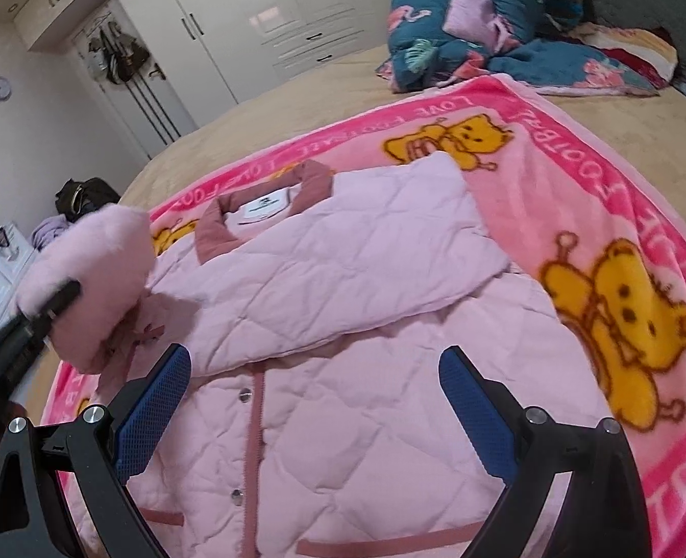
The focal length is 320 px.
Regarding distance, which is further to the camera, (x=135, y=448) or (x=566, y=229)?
(x=566, y=229)

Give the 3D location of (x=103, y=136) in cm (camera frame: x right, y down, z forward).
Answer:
(-233.0, -138.2, 216.9)

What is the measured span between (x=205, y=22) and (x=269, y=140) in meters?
1.892

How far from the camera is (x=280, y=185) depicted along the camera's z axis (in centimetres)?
50.1

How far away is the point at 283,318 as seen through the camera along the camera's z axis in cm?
27.2

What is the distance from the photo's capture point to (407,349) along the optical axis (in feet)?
0.794

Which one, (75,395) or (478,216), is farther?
(75,395)

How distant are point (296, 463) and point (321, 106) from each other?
3.086 ft

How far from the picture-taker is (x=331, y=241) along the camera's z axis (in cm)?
31.2

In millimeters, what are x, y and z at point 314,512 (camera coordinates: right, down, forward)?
(-15, 164, 175)

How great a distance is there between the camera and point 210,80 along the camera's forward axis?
193.2 centimetres

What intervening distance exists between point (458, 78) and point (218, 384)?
0.780 metres

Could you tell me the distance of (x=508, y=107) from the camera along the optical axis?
18.51 inches

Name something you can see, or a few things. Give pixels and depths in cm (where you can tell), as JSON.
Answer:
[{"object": "collar", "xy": [311, 187], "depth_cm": 43.1}, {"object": "pink bear-print blanket", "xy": [624, 233]}, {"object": "jacket", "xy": [343, 387], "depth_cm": 24.0}]

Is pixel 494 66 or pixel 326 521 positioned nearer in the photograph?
pixel 326 521

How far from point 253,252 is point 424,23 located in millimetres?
792

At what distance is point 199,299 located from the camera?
335 mm

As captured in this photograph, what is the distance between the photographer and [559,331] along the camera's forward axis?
0.195 m
